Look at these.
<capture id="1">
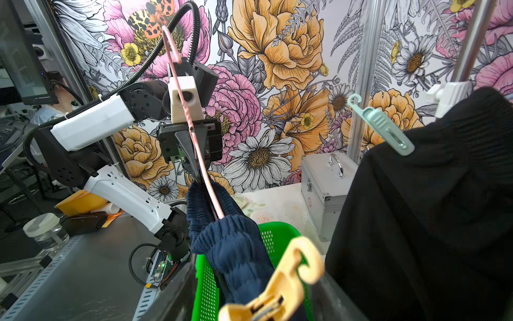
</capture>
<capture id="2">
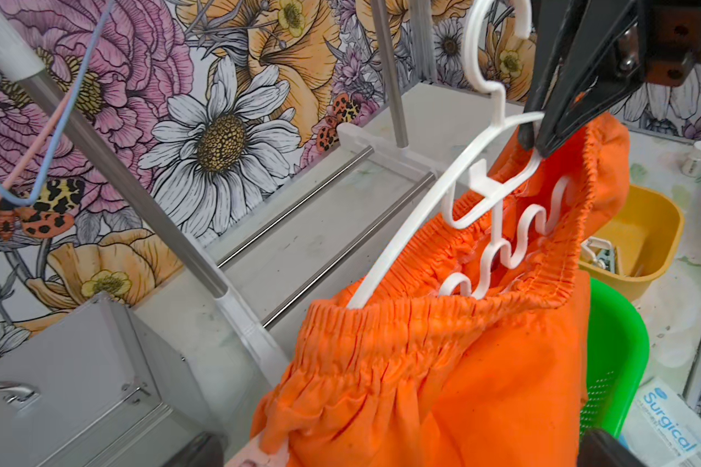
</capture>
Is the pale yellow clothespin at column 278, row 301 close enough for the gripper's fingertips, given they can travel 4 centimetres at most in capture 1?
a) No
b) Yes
b)
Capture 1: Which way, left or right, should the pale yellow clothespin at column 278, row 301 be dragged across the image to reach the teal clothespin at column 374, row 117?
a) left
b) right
b)
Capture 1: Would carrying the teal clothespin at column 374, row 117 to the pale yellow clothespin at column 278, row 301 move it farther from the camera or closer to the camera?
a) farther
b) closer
b)
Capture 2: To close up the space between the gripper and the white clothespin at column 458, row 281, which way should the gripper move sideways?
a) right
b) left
a)
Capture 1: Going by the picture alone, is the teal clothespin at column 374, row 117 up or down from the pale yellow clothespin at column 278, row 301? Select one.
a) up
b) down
a)
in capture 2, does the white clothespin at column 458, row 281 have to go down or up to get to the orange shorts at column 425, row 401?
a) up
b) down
b)
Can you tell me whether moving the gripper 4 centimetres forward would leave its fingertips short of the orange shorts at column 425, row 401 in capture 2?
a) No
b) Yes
b)
